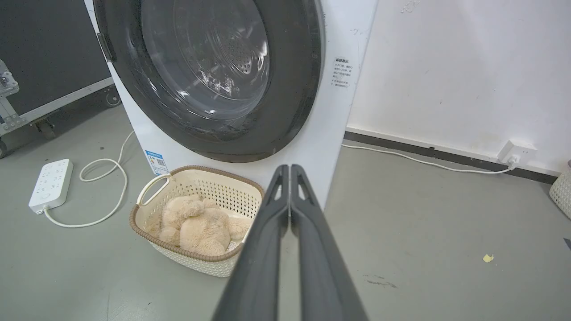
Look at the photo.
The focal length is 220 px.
distance pixel (448, 218) and the white washing machine at (330, 125)
Reply in plain English.
It comes to 611 millimetres.
Which sits closer to the camera, the cream basket at (146, 209) or the white washing machine at (330, 125), in this frame? Reply in plain English.
Looks like the white washing machine.
For this image, is the camera closer to pixel (136, 212) or not, when compared with pixel (480, 38)? Yes or no?
Yes
Check which of pixel (346, 235) and pixel (179, 232) is farther from the camera. Reply in plain English.
It's pixel (346, 235).
Pixel (38, 135) is how far from the camera? Reply in plain English.
Maybe 1026 millimetres.
Not the pixel distance, the real one: how far is the cream basket at (146, 209) from pixel (179, 232)? Reply in plain English.
Around 102 millimetres.
